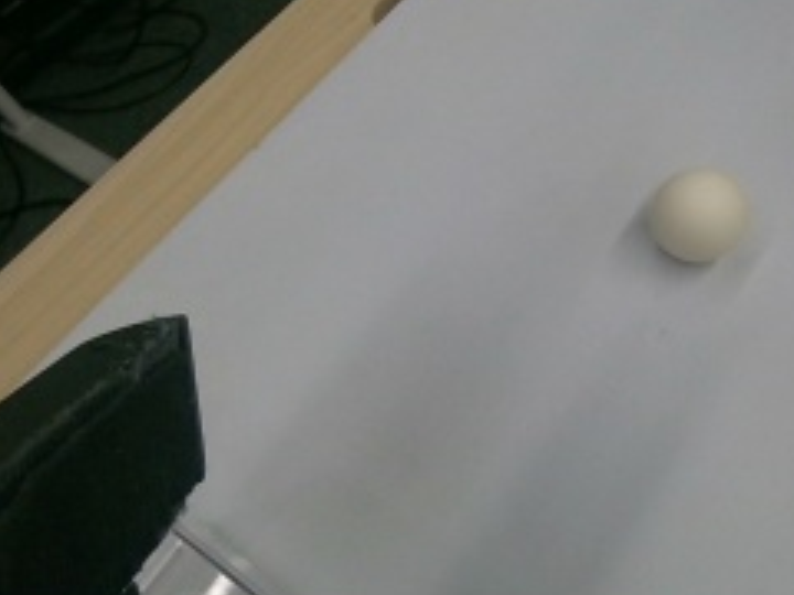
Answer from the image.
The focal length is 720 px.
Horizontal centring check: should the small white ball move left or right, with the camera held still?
Left.

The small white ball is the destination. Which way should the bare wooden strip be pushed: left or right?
Right.

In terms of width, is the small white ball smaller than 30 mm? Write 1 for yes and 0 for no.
0

